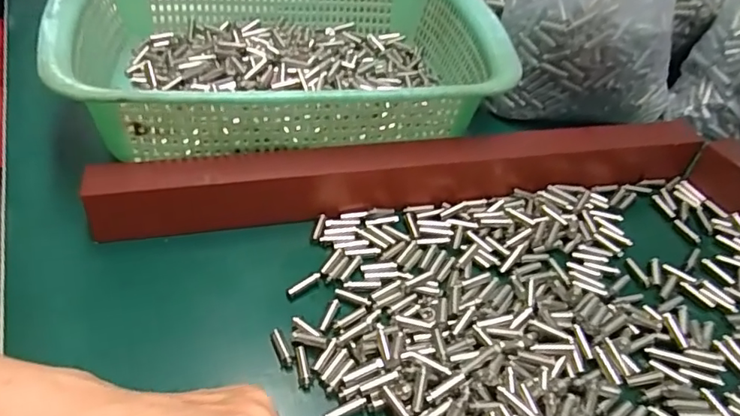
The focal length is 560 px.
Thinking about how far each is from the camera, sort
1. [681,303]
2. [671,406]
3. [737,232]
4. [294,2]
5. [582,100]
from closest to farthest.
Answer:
1. [671,406]
2. [681,303]
3. [737,232]
4. [582,100]
5. [294,2]

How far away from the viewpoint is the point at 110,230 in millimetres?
317

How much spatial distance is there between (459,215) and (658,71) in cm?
19.6

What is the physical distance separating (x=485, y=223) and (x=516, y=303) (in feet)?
0.20

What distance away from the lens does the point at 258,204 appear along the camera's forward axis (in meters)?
0.34

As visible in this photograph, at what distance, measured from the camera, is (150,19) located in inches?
18.37

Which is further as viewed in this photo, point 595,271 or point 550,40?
point 550,40

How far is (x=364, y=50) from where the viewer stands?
1.587ft

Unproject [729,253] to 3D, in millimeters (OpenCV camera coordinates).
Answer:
(227, 29, 358)

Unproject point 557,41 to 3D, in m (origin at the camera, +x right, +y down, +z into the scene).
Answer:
(0.131, -0.116, 0.396)

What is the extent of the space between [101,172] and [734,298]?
1.219ft

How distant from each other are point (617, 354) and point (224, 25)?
1.294 ft

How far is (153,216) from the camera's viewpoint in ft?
1.04

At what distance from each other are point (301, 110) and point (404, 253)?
106 mm

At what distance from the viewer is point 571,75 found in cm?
40.6

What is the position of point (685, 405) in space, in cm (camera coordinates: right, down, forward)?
(15.4, 9.6, 27.6)

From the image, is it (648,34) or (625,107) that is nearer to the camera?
(648,34)

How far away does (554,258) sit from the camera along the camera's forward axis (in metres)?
0.34

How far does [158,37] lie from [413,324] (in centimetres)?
33.5

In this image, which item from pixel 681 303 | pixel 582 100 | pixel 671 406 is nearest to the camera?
pixel 671 406

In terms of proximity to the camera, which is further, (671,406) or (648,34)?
(648,34)

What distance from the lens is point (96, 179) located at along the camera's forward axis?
1.006ft

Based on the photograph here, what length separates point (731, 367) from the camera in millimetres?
295
